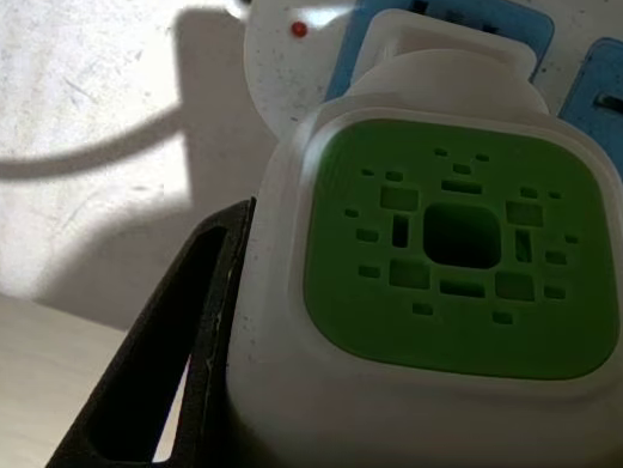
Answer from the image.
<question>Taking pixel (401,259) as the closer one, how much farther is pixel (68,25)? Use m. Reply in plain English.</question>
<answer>About 0.097 meters further away.</answer>
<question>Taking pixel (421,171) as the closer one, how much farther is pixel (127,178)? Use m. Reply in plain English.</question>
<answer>About 0.110 meters further away.</answer>
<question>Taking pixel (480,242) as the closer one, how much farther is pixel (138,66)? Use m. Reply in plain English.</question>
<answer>About 0.095 meters further away.</answer>
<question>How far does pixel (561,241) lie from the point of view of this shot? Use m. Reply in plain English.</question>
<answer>Looks like 0.085 meters.</answer>
